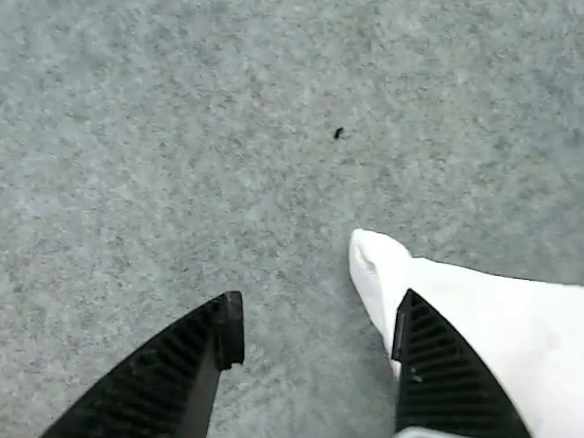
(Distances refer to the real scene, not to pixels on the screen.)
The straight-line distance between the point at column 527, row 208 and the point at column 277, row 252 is twelve centimetres.
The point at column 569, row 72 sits twenty-five centimetres from the camera.
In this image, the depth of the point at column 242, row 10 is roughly twenty-five centimetres.
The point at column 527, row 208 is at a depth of twenty-four centimetres.
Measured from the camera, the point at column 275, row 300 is twenty-two centimetres away.
